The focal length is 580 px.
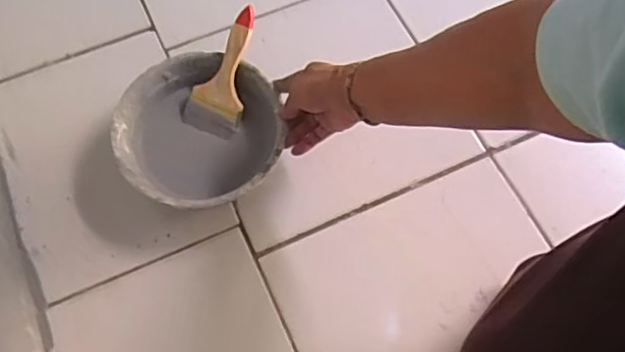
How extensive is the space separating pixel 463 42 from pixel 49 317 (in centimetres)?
51.3

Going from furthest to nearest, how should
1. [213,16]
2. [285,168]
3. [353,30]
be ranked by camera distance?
[213,16]
[353,30]
[285,168]

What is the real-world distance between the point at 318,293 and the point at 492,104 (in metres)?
0.30

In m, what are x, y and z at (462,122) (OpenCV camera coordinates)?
(0.126, -0.045, 0.487)

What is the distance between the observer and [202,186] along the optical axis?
27.34 inches

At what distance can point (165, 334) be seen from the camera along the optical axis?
25.46 inches

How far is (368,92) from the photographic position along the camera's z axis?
53.3 cm

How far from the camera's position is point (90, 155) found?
28.38 inches

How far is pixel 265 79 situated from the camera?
68.7 centimetres

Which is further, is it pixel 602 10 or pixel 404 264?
pixel 404 264

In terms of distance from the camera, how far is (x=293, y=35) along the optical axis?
78.5 cm

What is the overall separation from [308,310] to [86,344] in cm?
24.1

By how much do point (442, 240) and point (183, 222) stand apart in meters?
0.30

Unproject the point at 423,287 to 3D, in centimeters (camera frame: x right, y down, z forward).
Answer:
(12.5, 12.6, 64.8)

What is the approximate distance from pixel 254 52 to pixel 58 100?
0.864 ft

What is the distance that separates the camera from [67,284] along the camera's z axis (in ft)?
2.12

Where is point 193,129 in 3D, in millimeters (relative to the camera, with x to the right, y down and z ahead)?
(-144, -57, 700)

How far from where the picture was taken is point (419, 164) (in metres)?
0.71

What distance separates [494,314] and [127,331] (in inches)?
15.32

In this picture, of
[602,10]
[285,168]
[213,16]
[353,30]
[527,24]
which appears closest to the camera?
[602,10]

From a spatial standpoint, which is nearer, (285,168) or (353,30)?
(285,168)

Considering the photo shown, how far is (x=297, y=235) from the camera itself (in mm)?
679
